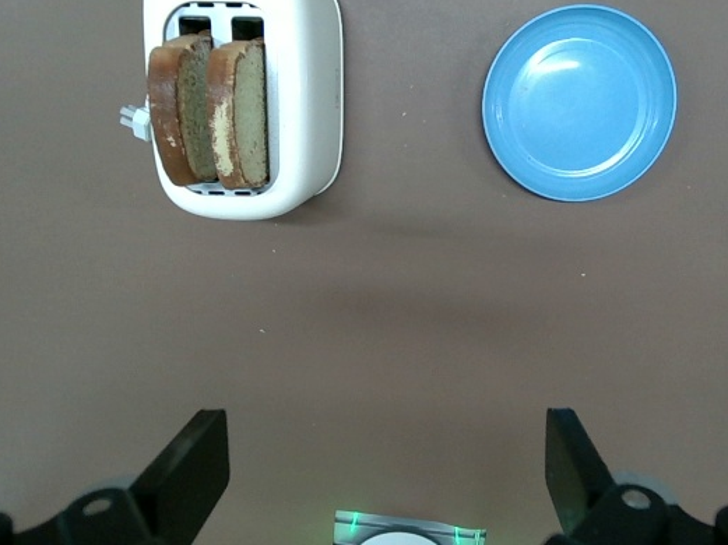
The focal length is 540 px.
width across the blue plate (inches): 8
camera-to-bread slice at <236, 69> distance (inches): 14
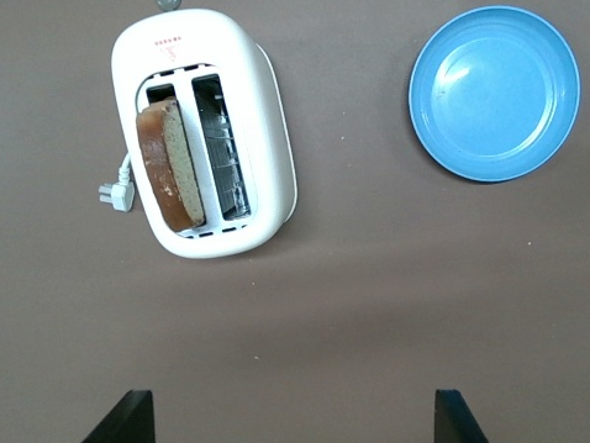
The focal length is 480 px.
camera-to-blue plate distance (inches): 22
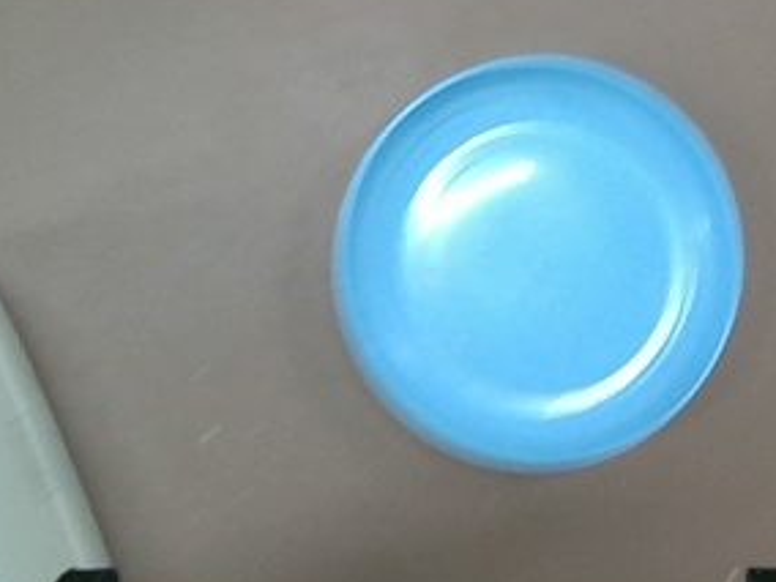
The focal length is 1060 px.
camera-to-plate at <539, 233> distance (inches): 21
